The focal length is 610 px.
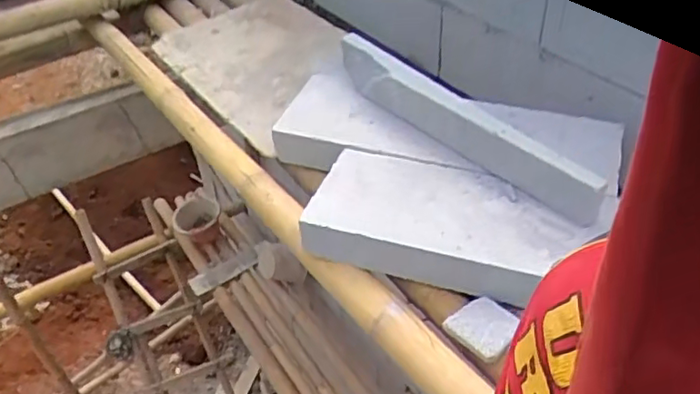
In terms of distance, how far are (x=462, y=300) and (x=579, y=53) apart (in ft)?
1.929

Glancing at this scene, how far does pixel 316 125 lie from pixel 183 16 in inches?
34.64

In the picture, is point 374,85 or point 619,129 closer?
point 619,129

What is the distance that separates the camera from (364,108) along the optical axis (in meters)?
1.191

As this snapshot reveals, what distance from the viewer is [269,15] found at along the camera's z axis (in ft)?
5.520

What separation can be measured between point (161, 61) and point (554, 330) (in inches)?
58.49

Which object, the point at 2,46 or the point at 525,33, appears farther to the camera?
the point at 2,46

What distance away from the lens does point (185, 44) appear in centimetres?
176.1

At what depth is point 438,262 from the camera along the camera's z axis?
0.892m

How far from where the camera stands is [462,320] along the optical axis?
0.863 meters

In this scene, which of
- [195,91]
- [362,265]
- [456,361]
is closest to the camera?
[456,361]

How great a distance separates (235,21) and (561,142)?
1153mm

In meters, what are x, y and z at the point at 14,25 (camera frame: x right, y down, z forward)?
(-0.961, -0.490, 1.750)

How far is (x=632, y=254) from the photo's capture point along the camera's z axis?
0.160 metres

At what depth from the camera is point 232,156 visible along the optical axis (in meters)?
1.219

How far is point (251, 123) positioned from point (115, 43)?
2.307ft

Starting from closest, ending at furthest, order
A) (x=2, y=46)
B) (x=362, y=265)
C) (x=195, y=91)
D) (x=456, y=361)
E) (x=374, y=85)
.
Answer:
(x=456, y=361) → (x=362, y=265) → (x=374, y=85) → (x=195, y=91) → (x=2, y=46)

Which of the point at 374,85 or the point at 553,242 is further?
the point at 374,85

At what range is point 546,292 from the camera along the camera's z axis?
268 millimetres

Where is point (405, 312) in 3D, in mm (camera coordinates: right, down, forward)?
(82, 170, 897)

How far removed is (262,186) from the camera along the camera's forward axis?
1140 mm

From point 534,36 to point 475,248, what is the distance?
0.570 metres

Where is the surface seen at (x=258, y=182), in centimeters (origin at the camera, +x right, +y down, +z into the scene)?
(-17.1, -2.8, 114.2)
